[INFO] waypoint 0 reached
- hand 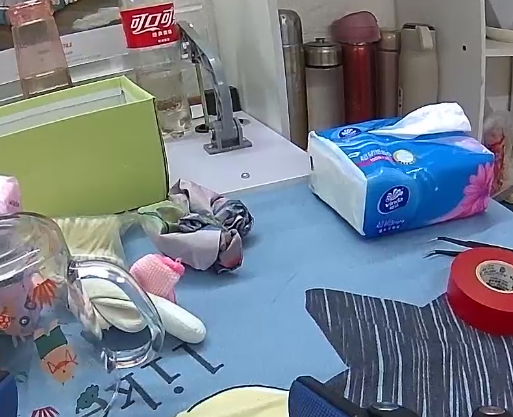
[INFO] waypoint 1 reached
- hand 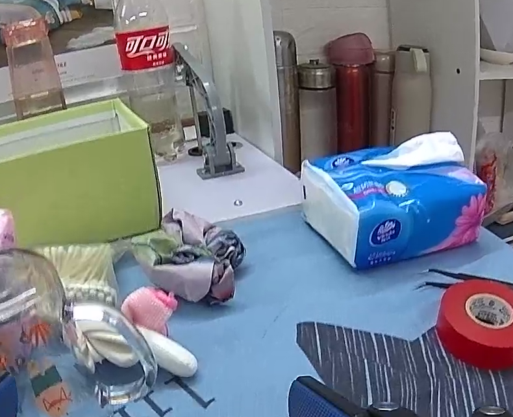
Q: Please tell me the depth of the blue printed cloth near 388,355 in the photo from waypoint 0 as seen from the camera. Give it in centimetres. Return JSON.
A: {"estimate_cm": 26}
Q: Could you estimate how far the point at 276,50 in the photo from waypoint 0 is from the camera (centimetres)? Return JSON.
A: {"estimate_cm": 51}
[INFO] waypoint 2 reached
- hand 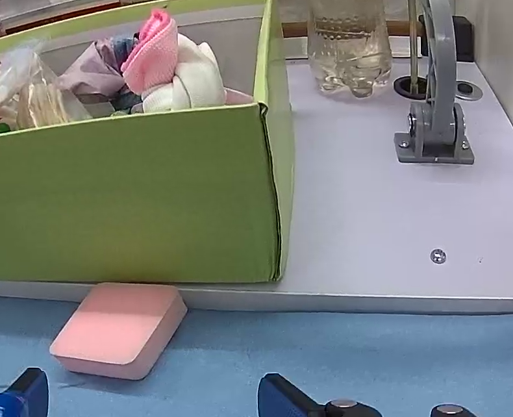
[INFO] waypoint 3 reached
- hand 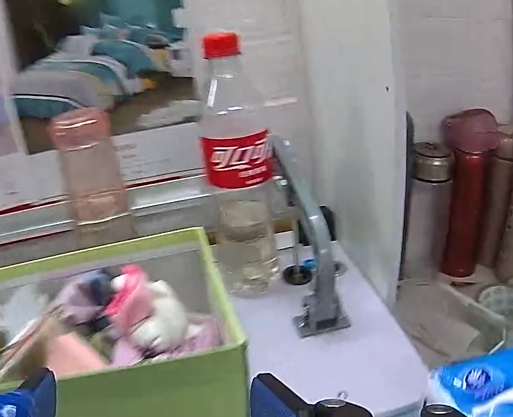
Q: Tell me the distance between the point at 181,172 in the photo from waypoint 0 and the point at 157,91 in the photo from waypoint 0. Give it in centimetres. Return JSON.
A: {"estimate_cm": 13}
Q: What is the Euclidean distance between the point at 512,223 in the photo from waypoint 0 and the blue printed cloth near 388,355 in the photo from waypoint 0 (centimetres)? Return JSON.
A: {"estimate_cm": 20}
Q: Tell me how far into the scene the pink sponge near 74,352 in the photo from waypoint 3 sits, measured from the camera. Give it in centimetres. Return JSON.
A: {"estimate_cm": 31}
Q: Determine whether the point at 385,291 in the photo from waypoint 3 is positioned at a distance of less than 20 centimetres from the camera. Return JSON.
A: {"estimate": false}
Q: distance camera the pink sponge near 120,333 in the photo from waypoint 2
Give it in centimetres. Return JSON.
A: {"estimate_cm": 20}
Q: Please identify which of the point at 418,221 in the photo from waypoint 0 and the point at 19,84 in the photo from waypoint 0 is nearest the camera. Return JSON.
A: {"estimate": "point at 418,221 in the photo from waypoint 0"}
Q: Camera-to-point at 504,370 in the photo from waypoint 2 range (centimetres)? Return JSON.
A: {"estimate_cm": 18}
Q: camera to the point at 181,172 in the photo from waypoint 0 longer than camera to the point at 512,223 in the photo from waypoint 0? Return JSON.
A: {"estimate": true}
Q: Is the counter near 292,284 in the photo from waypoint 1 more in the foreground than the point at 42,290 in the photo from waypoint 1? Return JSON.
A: {"estimate": false}
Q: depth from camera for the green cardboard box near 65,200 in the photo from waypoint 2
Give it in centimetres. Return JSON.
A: {"estimate_cm": 19}
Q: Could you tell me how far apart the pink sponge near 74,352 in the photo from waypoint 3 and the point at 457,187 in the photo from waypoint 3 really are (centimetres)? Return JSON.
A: {"estimate_cm": 51}
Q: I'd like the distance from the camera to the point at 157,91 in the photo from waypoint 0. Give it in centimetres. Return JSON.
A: {"estimate_cm": 54}
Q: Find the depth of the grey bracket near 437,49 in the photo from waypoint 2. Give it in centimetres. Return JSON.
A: {"estimate_cm": 23}
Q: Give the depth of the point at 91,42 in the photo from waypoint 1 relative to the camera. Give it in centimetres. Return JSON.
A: {"estimate_cm": 60}
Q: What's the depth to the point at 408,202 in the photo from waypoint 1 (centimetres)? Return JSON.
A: {"estimate_cm": 35}
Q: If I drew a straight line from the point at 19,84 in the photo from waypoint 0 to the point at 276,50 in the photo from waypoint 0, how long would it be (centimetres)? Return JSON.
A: {"estimate_cm": 31}
